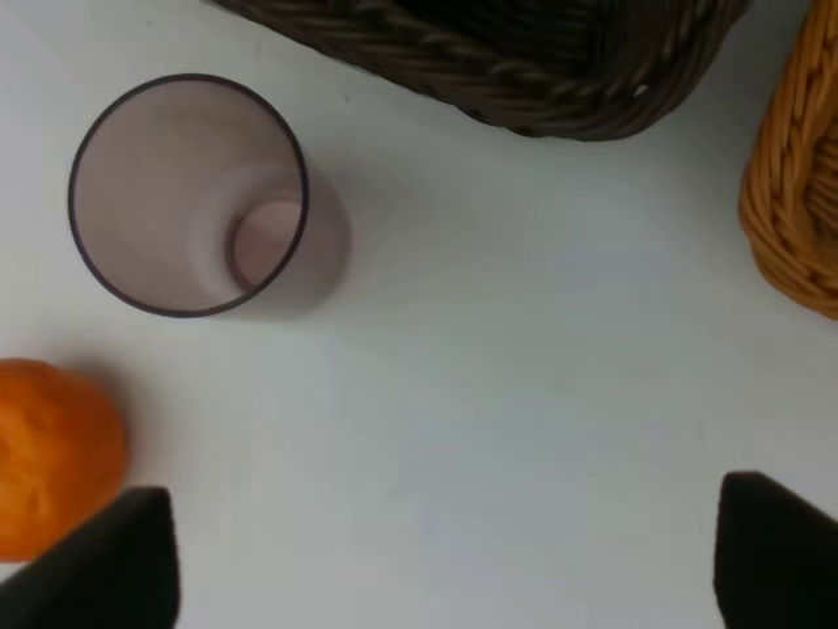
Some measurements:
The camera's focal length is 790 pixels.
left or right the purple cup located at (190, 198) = left
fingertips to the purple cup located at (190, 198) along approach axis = 17.5 centimetres
